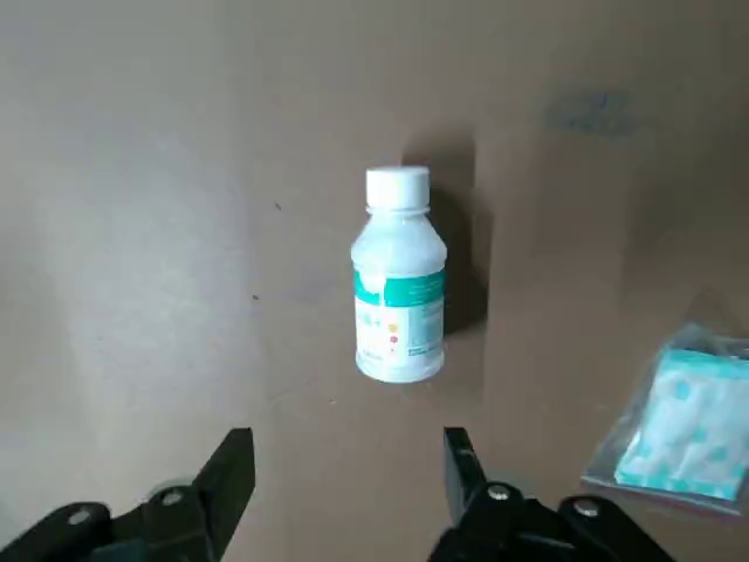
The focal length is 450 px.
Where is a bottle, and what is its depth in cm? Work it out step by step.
Position in the image: (399, 252)
Edge pixels: (399, 166), (399, 382)
Span in pixels = 382 − 166 = 216 px
True span ≈ 10.1 cm
Distance from the camera = focal length × true span ÷ span in pixels = 450 × 10.1 ÷ 216 = 21.0 cm
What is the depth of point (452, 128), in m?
0.22
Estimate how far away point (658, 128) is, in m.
0.21
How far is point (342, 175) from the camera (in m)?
0.24
